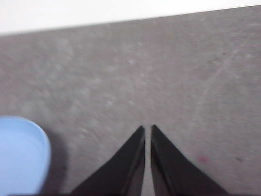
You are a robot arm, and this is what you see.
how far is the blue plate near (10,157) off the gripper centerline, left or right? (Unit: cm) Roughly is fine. left: 17 cm
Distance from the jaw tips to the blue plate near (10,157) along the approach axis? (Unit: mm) 123 mm
